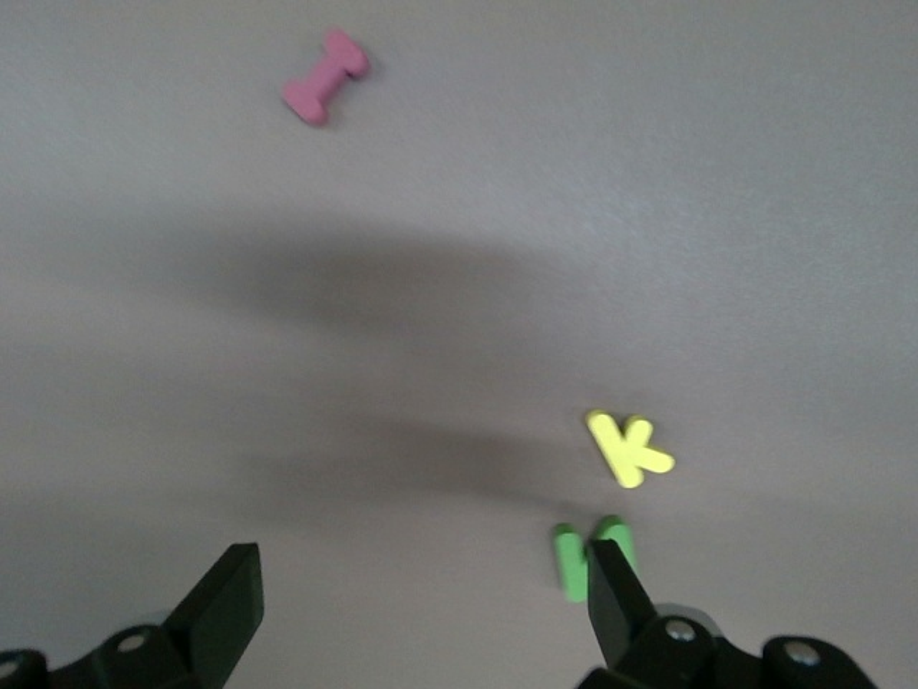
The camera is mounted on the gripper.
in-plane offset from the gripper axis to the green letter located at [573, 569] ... 0.06 meters right and 0.04 meters down
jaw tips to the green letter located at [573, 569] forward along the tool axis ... 0.06 meters
